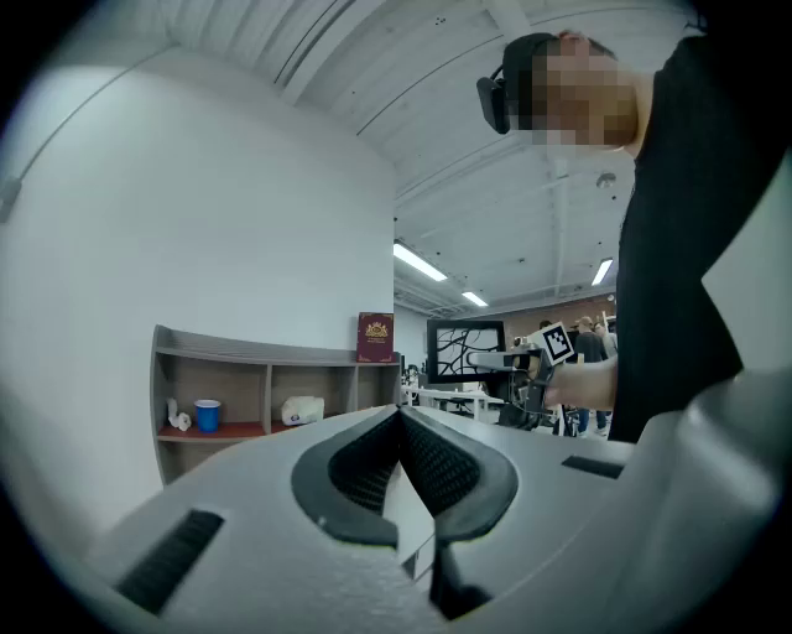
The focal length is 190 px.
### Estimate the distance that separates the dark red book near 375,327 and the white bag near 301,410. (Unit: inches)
17.8 in

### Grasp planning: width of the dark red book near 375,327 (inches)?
6.1 in

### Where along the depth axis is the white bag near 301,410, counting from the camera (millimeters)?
524 mm

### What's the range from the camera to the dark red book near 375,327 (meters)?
0.834 m

